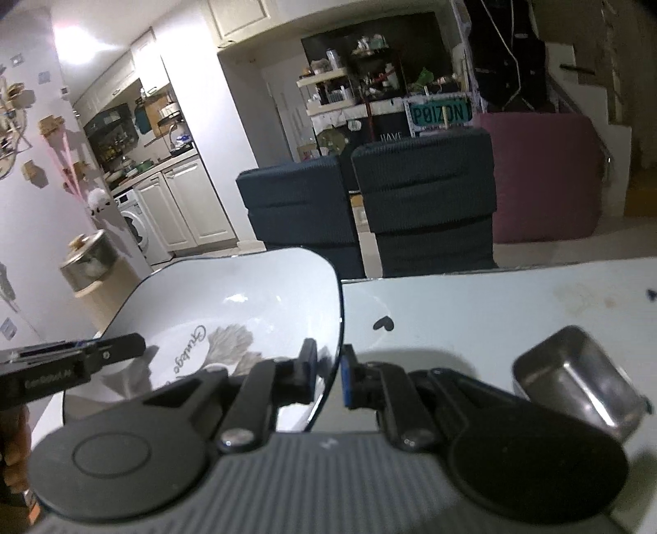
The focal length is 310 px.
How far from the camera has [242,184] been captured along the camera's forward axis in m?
0.891

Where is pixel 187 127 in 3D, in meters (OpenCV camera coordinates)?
(-1.049, -1.154, 1.921)

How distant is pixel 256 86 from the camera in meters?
1.769

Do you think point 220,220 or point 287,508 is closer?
point 287,508

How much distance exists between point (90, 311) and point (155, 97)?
2.271 m

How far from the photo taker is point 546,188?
1.231 metres

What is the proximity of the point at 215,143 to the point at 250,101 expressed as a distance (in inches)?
14.21

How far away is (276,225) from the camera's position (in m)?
0.937

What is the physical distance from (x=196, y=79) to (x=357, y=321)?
1.937 m

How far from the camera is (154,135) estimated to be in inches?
90.77

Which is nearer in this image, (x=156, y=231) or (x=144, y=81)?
(x=144, y=81)

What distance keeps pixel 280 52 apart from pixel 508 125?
1556 millimetres

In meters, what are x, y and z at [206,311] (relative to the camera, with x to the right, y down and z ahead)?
(-0.088, 0.022, 0.211)

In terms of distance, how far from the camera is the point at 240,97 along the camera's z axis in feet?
5.377

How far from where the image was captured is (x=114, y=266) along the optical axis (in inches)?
17.50

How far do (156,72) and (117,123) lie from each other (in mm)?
1124

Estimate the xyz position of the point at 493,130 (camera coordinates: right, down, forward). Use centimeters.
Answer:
(77.7, -70.8, 115.9)

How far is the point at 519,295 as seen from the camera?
353mm

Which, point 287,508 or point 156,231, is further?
point 156,231

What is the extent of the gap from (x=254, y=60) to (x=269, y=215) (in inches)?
63.03

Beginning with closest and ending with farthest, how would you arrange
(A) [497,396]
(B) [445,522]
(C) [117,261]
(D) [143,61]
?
(B) [445,522] < (A) [497,396] < (C) [117,261] < (D) [143,61]

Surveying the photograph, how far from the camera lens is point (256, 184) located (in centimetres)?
86.7

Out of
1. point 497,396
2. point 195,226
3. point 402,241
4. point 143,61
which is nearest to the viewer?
point 497,396
